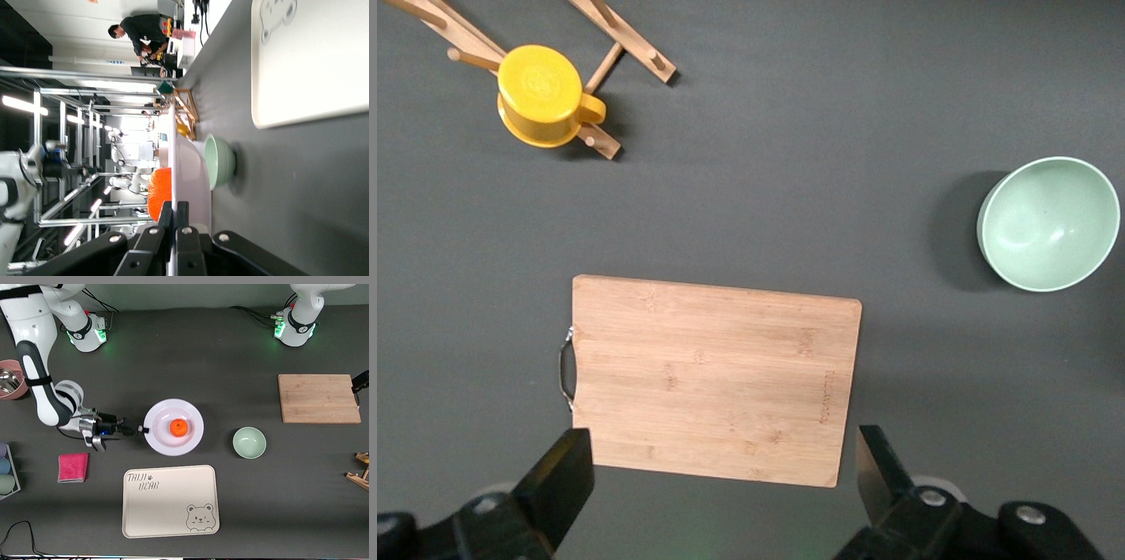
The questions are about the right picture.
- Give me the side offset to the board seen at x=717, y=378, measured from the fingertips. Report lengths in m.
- It's 0.035 metres to the left.
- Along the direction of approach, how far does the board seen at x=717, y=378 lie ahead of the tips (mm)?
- Something like 364 millimetres.
